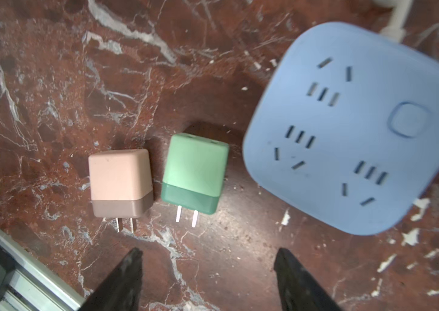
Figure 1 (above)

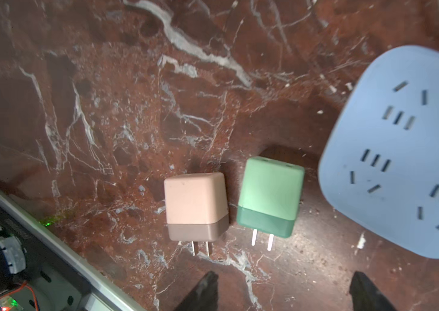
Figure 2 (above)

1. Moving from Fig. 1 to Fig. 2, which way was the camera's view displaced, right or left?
Left.
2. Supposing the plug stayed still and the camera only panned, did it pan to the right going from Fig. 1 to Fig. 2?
No.
